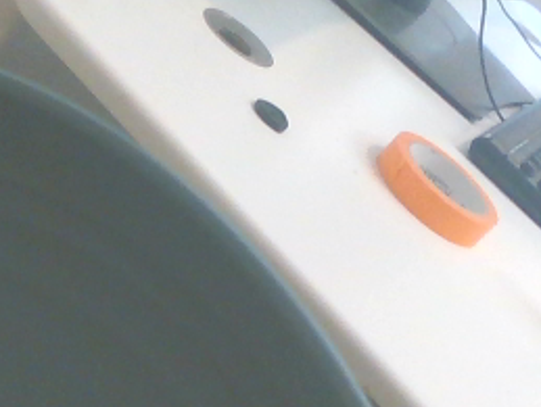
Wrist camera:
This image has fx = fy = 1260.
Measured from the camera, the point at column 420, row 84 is 126.0 cm away.
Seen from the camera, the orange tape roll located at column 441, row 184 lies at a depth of 103.3 cm.
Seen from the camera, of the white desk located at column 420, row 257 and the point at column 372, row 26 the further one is the point at column 372, row 26.
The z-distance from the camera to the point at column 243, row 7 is 107.4 cm.
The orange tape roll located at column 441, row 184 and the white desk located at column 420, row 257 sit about 13.8 cm from each other.
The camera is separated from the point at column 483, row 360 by 84.6 cm.
